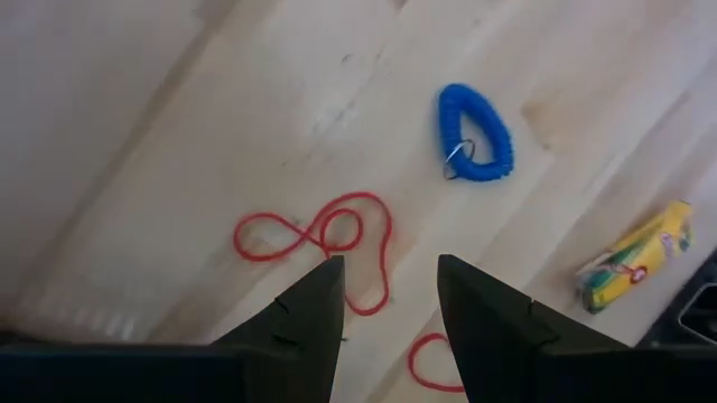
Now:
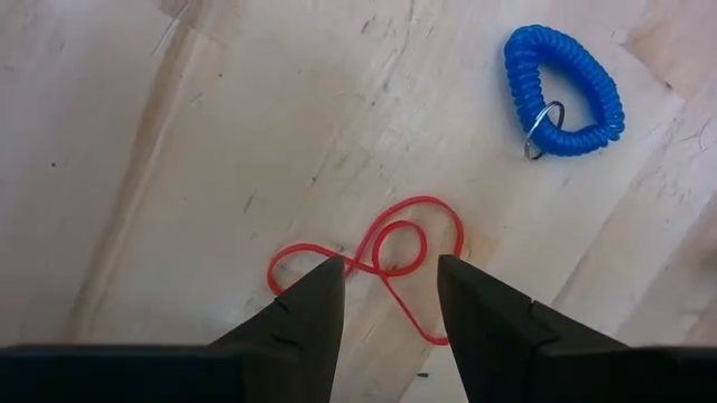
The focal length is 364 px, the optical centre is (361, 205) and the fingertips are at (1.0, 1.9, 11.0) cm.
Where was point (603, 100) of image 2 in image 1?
[501, 146]
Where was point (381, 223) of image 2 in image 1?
[330, 208]
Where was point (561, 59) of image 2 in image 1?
[477, 112]
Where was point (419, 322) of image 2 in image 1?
[348, 294]
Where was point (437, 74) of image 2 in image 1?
[390, 103]
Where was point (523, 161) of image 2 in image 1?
[441, 179]
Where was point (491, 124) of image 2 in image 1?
[422, 148]
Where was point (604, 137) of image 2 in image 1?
[499, 172]
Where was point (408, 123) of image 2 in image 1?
[363, 136]
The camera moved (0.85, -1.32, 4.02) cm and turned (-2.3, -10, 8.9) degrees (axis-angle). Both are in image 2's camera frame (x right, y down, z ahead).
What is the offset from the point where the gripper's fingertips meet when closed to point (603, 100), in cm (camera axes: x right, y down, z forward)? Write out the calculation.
Match in image 1: (501, 146)
Lens distortion: small
Without the rotation = (501, 146) rotated by (2.3, 10, -8.9) degrees = (568, 97)
Disparity in x = 568 - 603 = -35 px
Pixels from centre = 568 - 361 = 207 px
Depth = (focal length · move right - pixels from centre · move ahead) / disparity = (364 · 0.85 - 207 · 4.02) / (-35) = (309.4 - 832.14) / (-35) = -522.74 / (-35) = 14.9 cm
Right of the camera = (x - centre x) · depth / focal length = (603 - 361) · 14.9 / 364 = 9.9 cm
Down from the camera = (y - centre y) · depth / focal length = (100 - 205) · 14.9 / 364 = -4.3 cm
Offset = (right, down, depth) - fingertips = (9.9, -4.3, 14.9) - (1.0, 1.9, 11.0) = (8.9, -6.2, 3.9) cm
Between the fingers? no
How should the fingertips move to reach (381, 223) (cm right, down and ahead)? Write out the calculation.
Match in image 1: (330, 208)
Lens distortion: small
Without the rotation = (330, 208) rotated by (2.3, 10, -8.9) degrees = (393, 193)
Disparity in y = 193 - 223 = -30 px
Pixels from centre = 193 - 205 = -12 px
Depth = (focal length · move down - pixels from centre · move ahead) / disparity = (364 · (-1.32) - (-12) · 4.02) / (-30) = (-480.48 - (-48.24)) / (-30) = -432.24 / (-30) = 14.4 cm
Right of the camera = (x - centre x) · depth / focal length = (381 - 361) · 14.4 / 364 = 0.8 cm
Down from the camera = (y - centre y) · depth / focal length = (223 - 205) · 14.4 / 364 = 0.7 cm
Offset = (right, down, depth) - fingertips = (0.8, 0.7, 14.4) - (1.0, 1.9, 11.0) = (-0.2, -1.2, 3.4) cm
Between the fingers? no
